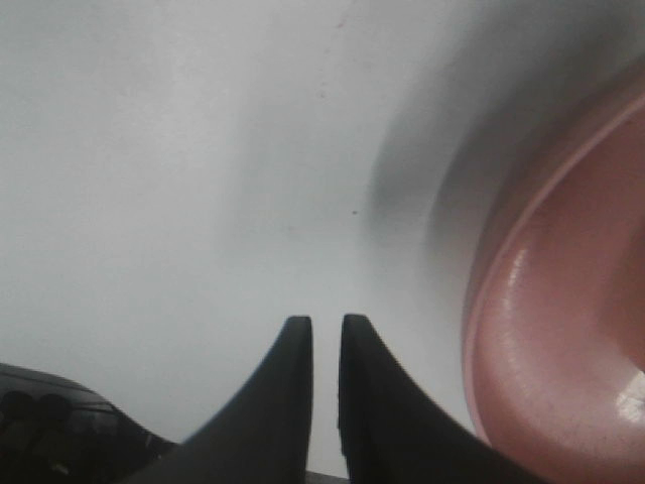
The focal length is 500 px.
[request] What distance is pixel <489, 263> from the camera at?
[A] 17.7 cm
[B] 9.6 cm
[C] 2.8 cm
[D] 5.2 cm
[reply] A
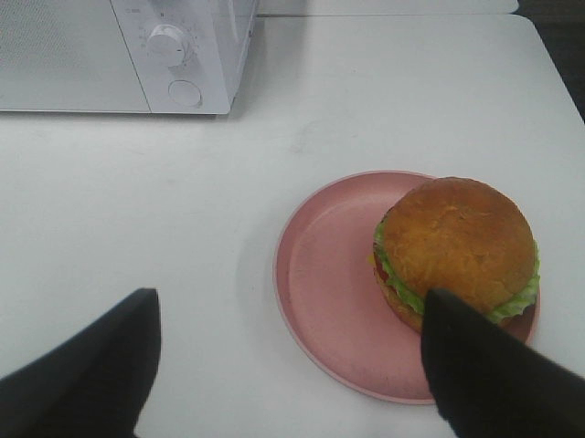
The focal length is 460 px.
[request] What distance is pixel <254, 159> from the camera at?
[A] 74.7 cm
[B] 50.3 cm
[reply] B
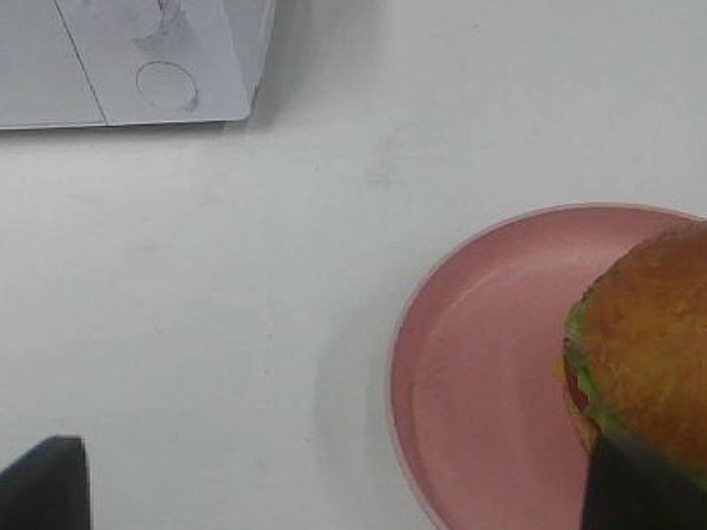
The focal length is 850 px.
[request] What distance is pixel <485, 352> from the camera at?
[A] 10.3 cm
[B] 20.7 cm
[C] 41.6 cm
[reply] C
